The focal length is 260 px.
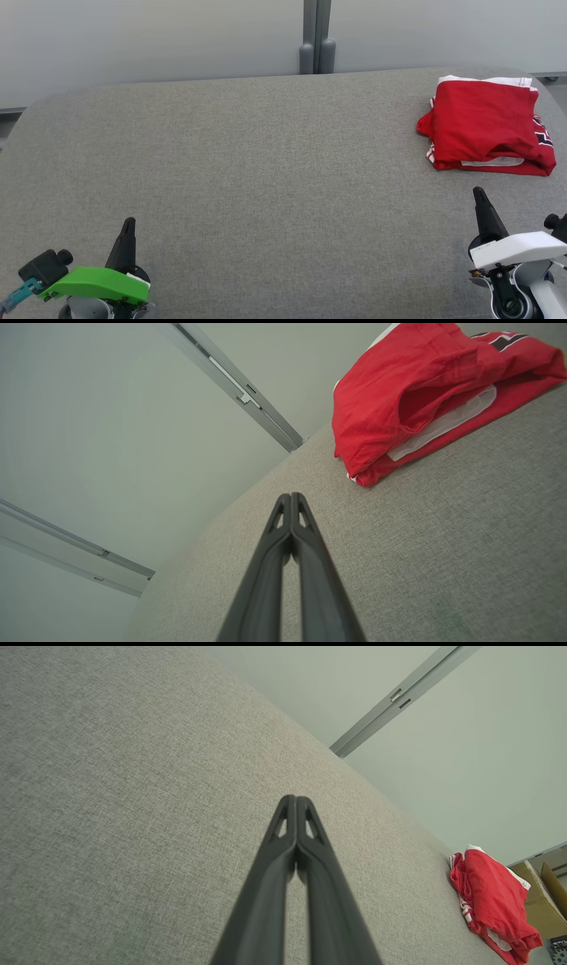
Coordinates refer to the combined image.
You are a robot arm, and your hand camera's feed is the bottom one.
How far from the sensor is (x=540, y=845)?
0.90m

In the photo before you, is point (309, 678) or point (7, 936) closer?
point (7, 936)

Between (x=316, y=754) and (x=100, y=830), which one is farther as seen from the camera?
(x=316, y=754)

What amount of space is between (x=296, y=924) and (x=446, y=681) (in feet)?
2.20

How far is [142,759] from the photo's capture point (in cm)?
19.2

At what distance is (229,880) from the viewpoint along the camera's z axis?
7.51 inches

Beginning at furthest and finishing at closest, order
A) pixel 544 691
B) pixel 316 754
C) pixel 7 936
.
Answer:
1. pixel 544 691
2. pixel 316 754
3. pixel 7 936

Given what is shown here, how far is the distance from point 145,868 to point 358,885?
204 millimetres

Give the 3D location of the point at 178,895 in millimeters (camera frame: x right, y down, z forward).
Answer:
(-65, 56, 166)

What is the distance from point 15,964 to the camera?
4.36 inches

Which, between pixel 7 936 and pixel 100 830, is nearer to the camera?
pixel 7 936

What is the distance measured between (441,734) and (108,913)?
0.79 m

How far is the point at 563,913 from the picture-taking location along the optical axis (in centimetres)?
99.4

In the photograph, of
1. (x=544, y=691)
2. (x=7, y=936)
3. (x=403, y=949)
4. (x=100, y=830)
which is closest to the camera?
(x=7, y=936)

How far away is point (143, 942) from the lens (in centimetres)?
14.5

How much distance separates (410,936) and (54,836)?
333 millimetres

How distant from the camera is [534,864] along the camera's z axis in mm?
1112

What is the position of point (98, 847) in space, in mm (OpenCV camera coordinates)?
(-105, 24, 149)

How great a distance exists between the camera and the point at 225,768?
0.24 metres

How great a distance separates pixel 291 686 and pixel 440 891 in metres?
0.55

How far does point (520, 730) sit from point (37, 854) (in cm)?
93.3

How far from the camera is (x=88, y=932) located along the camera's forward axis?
0.13 m

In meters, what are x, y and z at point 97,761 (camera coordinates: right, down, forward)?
(-0.123, -0.029, 0.170)
